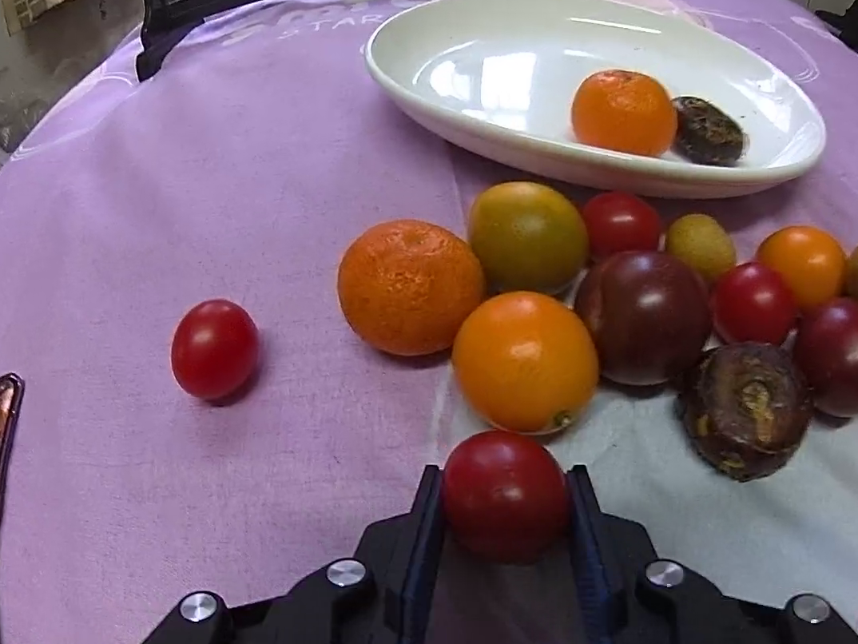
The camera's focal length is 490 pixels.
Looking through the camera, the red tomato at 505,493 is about 10.1 centimetres away.
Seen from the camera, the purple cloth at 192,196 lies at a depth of 19.5 centimetres.
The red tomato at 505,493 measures 2.7 centimetres across.
